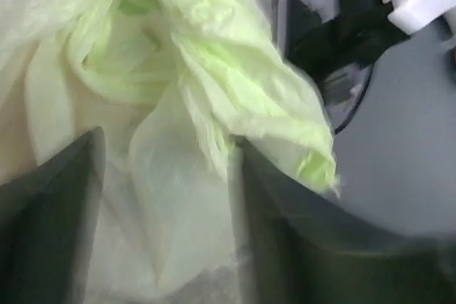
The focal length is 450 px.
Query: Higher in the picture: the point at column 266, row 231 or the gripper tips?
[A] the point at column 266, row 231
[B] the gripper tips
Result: [B] the gripper tips
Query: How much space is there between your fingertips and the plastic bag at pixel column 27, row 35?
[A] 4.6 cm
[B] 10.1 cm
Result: [B] 10.1 cm
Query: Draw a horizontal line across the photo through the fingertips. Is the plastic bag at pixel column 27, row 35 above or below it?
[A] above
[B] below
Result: [A] above
